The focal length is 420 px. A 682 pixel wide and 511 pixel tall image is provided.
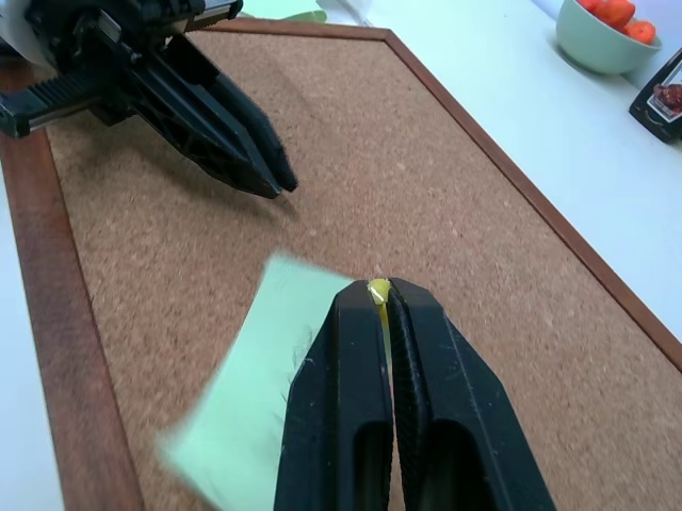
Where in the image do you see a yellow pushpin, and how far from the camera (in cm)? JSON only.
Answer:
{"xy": [377, 291], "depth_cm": 9.3}

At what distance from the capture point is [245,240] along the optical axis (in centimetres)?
18.7

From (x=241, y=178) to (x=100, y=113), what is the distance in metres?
0.075

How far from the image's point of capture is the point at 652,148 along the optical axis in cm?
44.0

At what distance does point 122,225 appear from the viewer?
0.561ft

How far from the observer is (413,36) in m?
0.411

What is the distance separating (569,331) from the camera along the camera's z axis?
0.220 meters

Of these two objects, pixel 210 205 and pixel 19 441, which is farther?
pixel 210 205

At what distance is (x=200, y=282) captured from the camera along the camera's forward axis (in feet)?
0.549

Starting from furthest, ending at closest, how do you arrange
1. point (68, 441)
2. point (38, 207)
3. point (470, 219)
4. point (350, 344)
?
point (470, 219)
point (38, 207)
point (68, 441)
point (350, 344)

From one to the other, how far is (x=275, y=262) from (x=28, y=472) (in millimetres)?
108

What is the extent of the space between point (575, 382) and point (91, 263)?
221mm

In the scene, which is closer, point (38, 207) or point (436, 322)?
point (436, 322)

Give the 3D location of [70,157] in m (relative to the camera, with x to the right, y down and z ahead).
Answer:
(-0.118, -0.044, 0.183)

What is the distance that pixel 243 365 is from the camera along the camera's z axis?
0.153m

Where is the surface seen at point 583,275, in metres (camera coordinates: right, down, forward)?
(0.151, 0.011, 0.254)

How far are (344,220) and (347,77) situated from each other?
5.65 inches

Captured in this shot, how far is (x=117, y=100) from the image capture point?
185mm
